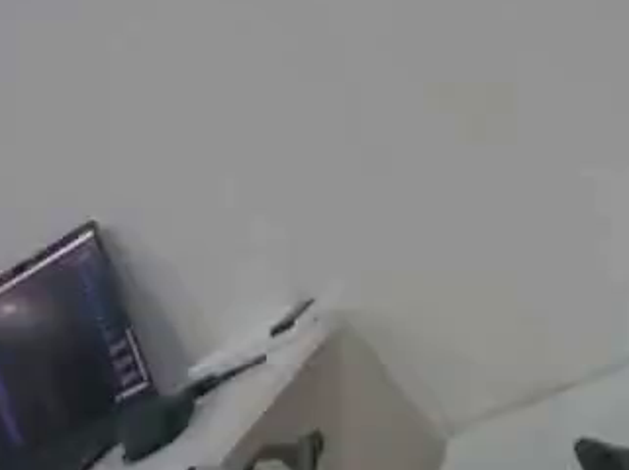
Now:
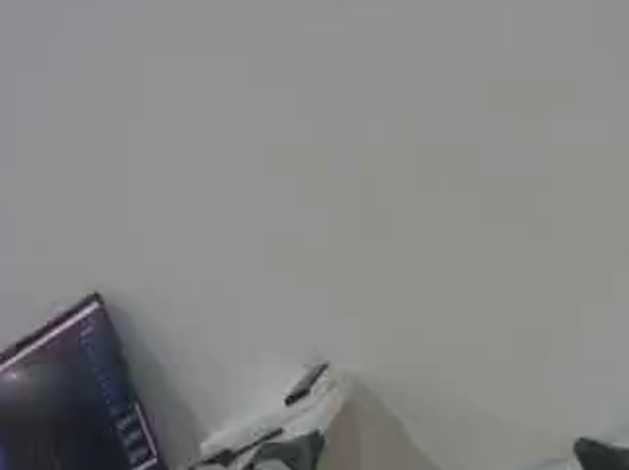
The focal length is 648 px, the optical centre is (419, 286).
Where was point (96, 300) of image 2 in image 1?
[92, 228]
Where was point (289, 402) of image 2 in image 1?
[273, 333]
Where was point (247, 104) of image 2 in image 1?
[243, 41]
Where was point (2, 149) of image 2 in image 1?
[1, 76]
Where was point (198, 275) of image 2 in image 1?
[191, 208]
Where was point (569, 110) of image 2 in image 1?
[555, 62]
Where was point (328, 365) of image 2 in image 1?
[313, 301]
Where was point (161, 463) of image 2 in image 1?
[151, 385]
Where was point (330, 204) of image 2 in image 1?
[320, 144]
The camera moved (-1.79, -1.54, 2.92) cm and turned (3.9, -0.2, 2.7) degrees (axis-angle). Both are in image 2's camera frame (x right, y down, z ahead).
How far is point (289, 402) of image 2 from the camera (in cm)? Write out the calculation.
Same point in image 1: (273, 333)
Lens distortion: small
Corrected for the turn = (273, 333) rotated by (-3.9, 0.2, -2.7) degrees = (278, 384)
Parallax in y = 384 - 402 = -18 px
Pixels from centre = 384 - 286 = 98 px
Depth = (focal length * move down - pixels from centre * move ahead) / parallax = (648 * (-1.54) - 98 * 2.92) / (-18) = (-997.92 - 286.16) / (-18) = -1284.08 / (-18) = 71.3 cm
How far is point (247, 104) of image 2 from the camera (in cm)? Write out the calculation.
Same point in image 1: (243, 41)
Lens distortion: small
Corrected for the turn = (243, 41) rotated by (-3.9, 0.2, -2.7) degrees = (239, 99)
Parallax in x = 239 - 247 = -8 px, too small to triangulate
Estimated depth: about 70.8 cm
